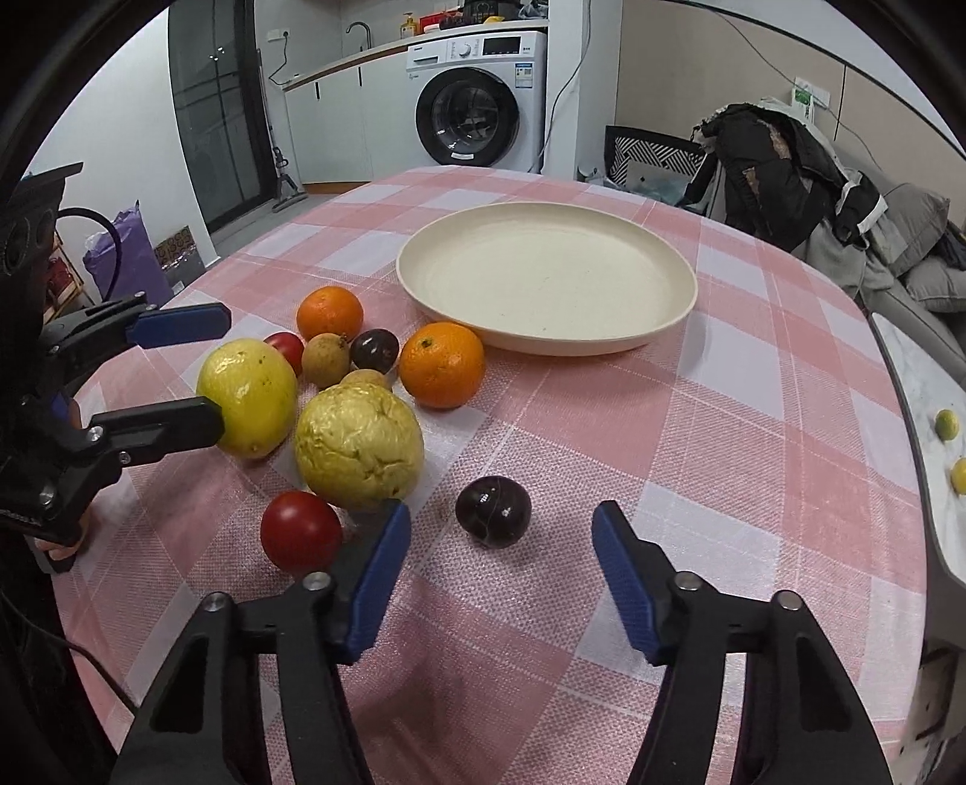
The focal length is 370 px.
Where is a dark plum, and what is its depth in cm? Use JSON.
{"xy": [494, 511], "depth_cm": 11.7}
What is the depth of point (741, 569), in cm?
11.8
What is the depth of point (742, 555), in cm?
12.2
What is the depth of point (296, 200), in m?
1.830
